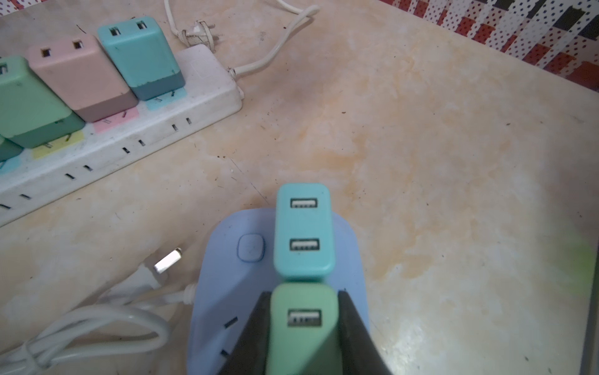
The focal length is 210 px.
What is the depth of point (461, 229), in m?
0.172
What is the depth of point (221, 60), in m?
0.262
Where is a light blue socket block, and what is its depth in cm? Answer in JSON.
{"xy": [227, 285], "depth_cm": 11.8}
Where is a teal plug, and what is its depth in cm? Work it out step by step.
Location: (303, 230)
Opposite edges: (304, 183), (304, 279)
Size in pixels = 279 - 183 = 96 px
Real size ≈ 3.9 cm
Distance from the camera = focal length × real size / size in pixels = 210 × 3.9 / 96 = 8.5 cm
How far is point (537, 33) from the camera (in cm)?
30.5
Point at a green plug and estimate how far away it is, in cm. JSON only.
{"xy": [304, 327], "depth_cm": 7.2}
